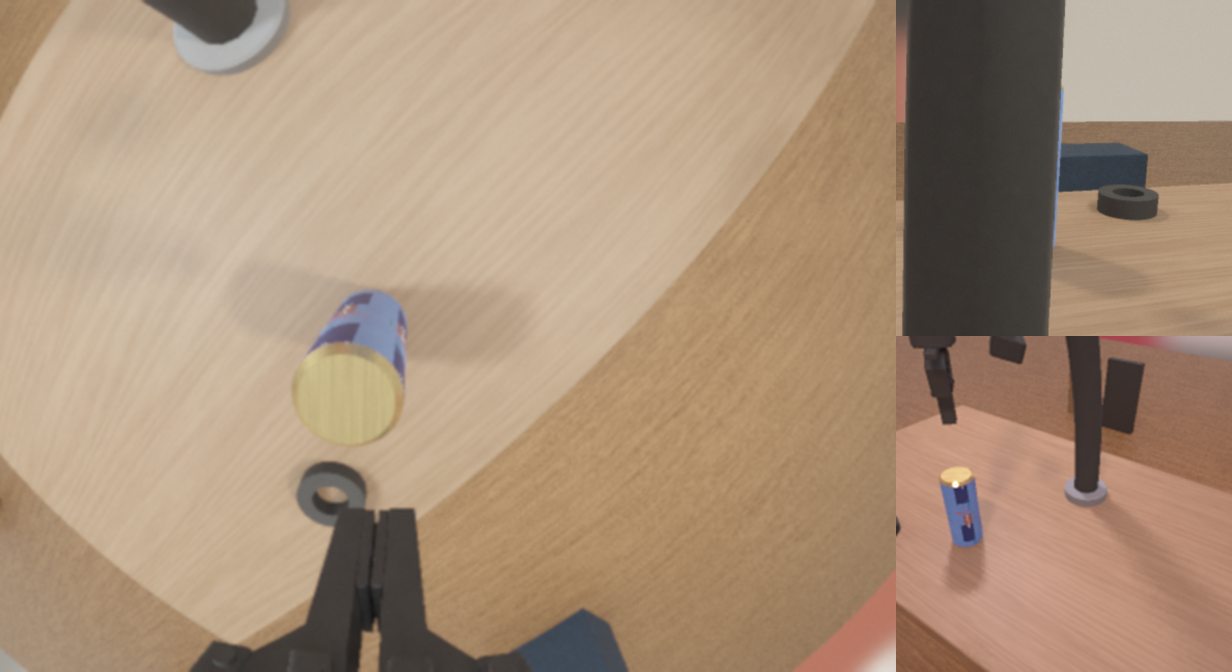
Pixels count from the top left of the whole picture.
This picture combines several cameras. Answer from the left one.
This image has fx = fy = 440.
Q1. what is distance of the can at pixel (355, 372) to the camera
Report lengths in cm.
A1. 18.7

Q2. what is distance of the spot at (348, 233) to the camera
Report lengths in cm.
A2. 29.8

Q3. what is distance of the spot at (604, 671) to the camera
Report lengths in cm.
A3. 105.4

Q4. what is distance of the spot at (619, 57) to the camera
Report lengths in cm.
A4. 27.3

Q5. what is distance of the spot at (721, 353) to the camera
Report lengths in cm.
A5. 107.2

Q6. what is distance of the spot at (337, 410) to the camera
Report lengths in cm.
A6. 19.1

